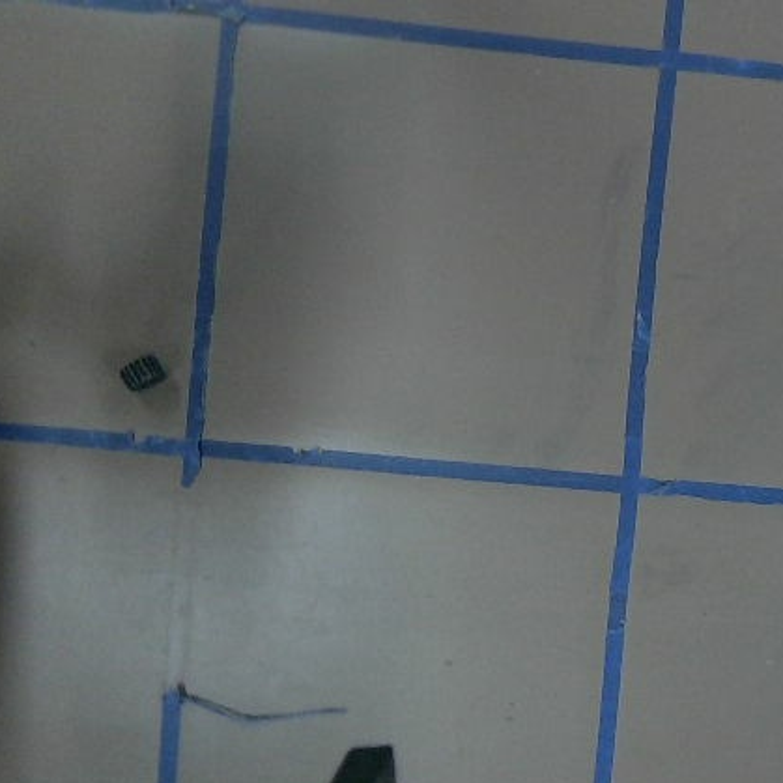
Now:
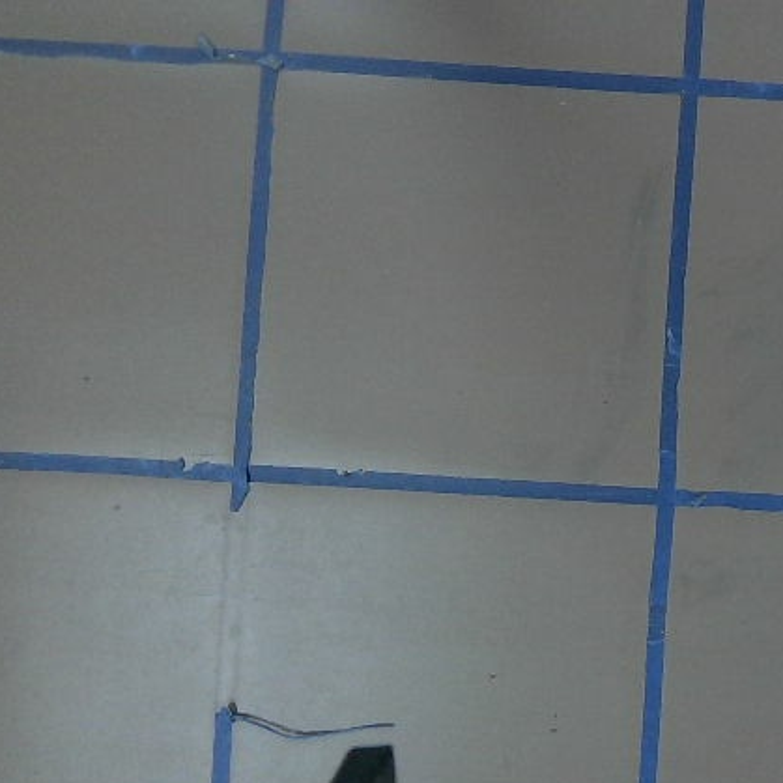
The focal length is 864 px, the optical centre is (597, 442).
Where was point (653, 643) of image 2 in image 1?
[613, 632]
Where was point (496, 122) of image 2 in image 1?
[466, 90]
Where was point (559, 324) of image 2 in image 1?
[527, 304]
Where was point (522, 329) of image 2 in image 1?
[488, 308]
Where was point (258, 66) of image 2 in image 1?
[219, 18]
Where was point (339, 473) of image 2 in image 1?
[295, 451]
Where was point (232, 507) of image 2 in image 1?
[183, 482]
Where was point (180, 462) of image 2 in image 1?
[129, 435]
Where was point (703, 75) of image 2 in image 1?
[683, 48]
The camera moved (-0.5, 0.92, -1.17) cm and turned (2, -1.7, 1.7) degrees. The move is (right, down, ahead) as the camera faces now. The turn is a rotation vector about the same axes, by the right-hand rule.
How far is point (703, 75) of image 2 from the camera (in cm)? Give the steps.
In image 1: (683, 48)
Lens distortion: small
Corrected for the turn = (683, 48) rotated by (-2, 1.7, -1.7) degrees = (696, 80)
Shift in x = 696 - 703 = -7 px, too small to triangulate
Depth by eye ≈ 50.6 cm
